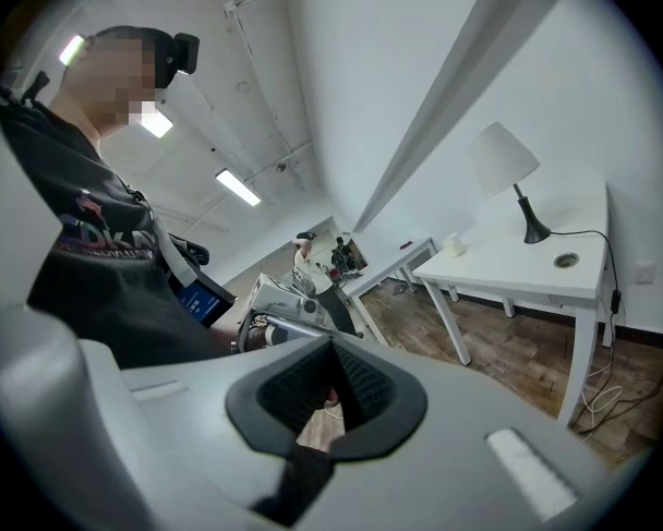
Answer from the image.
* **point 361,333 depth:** 2.21 m
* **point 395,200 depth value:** 1.65 m
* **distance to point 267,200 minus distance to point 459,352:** 2.79 m
